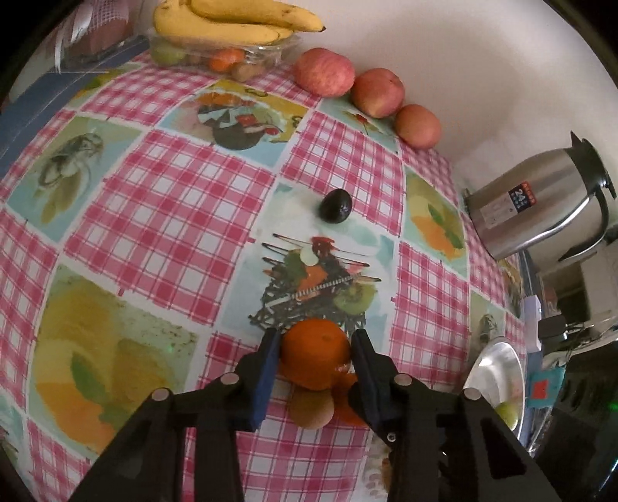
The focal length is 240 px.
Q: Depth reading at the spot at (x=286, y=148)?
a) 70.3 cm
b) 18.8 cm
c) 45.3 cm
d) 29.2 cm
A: b)
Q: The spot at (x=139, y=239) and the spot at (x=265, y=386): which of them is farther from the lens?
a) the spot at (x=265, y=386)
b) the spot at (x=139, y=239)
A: b)
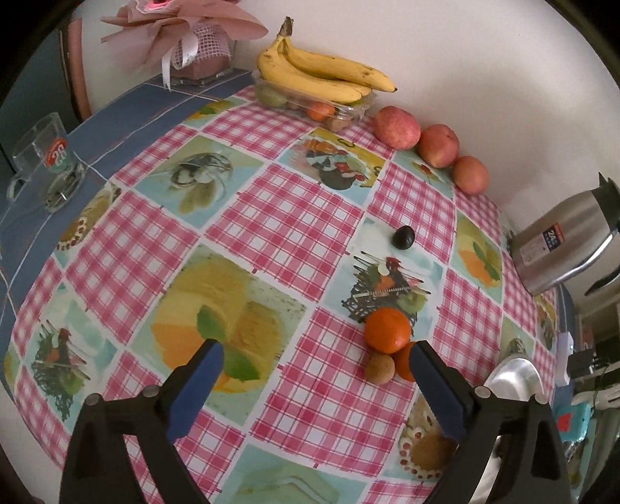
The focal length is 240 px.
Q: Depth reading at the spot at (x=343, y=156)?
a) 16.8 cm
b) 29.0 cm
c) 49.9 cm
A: b)
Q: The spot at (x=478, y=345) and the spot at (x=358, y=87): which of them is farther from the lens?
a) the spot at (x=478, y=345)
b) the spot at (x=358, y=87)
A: b)
